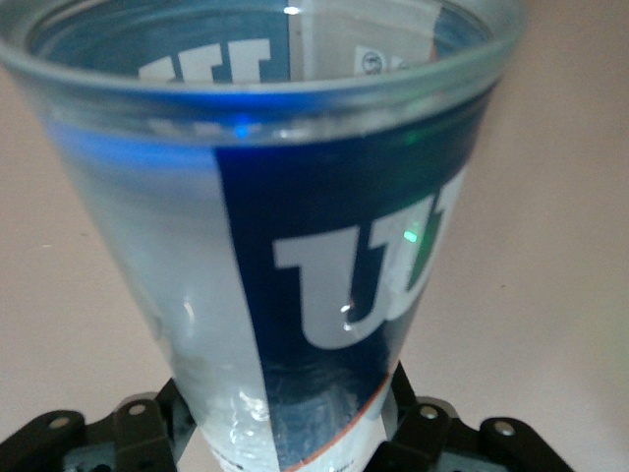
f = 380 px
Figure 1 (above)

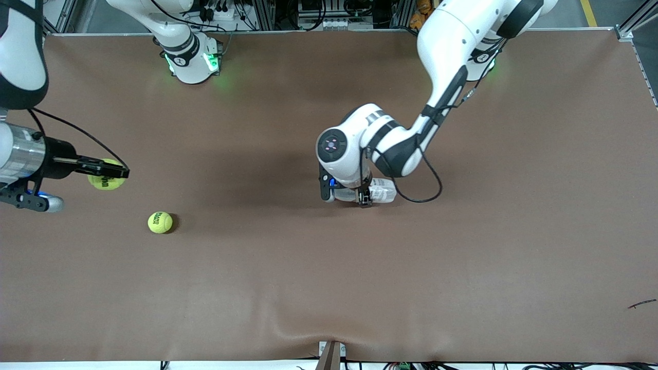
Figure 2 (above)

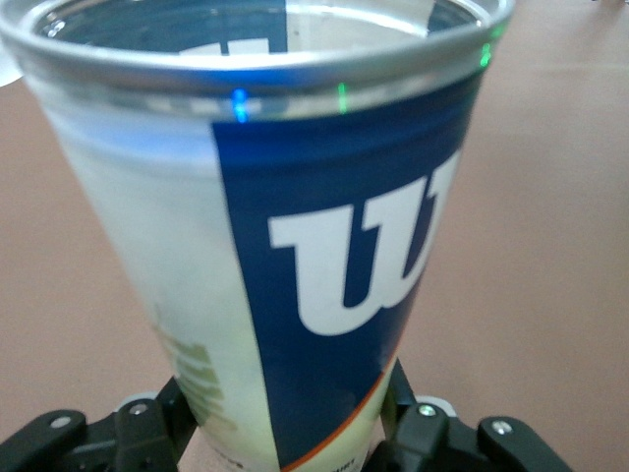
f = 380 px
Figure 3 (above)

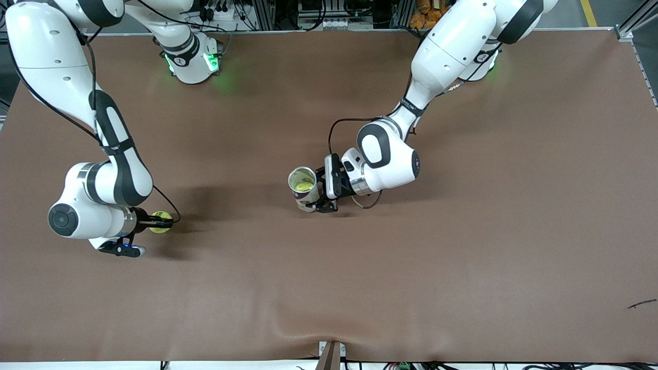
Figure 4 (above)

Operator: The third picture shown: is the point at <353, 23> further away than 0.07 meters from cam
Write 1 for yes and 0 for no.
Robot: 1
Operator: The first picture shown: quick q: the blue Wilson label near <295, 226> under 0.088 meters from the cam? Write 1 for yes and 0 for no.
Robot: 0
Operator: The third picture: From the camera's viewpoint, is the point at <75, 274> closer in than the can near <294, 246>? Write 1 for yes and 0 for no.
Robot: 0
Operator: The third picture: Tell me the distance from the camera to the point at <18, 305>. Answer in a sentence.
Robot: I'd say 0.270 meters.
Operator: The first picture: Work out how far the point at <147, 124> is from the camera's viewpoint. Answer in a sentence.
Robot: It's about 0.139 meters away.
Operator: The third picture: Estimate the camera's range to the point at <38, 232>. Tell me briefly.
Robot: Close to 0.325 meters.
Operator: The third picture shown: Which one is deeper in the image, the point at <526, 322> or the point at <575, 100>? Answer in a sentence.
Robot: The point at <575, 100> sits farther back.
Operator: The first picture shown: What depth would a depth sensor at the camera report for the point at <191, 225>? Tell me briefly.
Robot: About 0.144 meters.
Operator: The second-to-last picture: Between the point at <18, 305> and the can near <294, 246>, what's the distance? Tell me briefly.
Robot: 0.306 meters or so.
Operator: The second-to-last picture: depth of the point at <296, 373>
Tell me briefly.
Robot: 0.077 meters from the camera.
